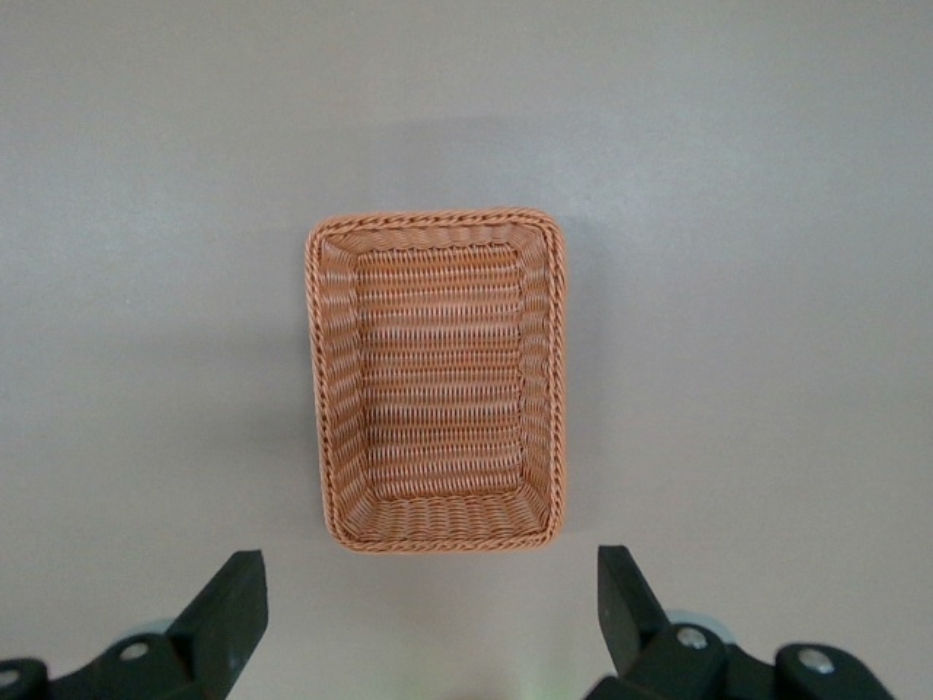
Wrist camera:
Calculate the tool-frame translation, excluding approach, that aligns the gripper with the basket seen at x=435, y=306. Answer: It's 2.2 centimeters to the left and 5.7 centimeters up.
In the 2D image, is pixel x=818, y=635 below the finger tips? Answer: Yes.
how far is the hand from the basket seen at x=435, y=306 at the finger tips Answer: Close to 44.9 centimeters.
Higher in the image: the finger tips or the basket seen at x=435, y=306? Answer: The basket seen at x=435, y=306 is higher in the image.
